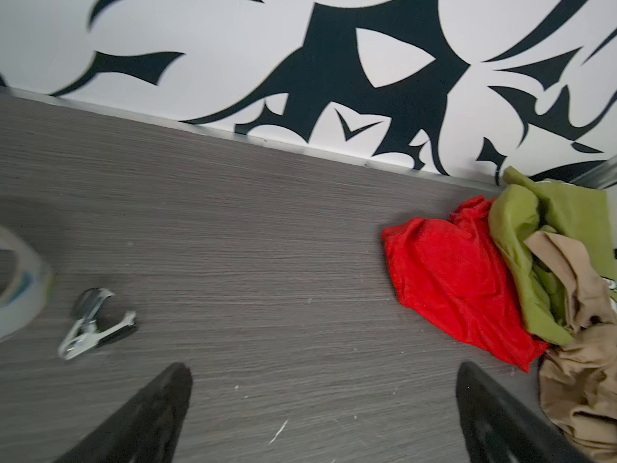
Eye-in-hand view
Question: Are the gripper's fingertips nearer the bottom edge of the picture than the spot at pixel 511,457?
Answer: No.

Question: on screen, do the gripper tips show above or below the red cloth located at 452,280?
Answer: In the photo, the gripper tips are below the red cloth located at 452,280.

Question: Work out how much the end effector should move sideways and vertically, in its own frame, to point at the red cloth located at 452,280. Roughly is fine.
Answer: The sideways and vertical offset from the gripper's axis to the red cloth located at 452,280 is 8 inches right and 6 inches down.

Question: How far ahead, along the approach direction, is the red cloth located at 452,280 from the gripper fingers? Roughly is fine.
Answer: Roughly 10 inches ahead of the tips.

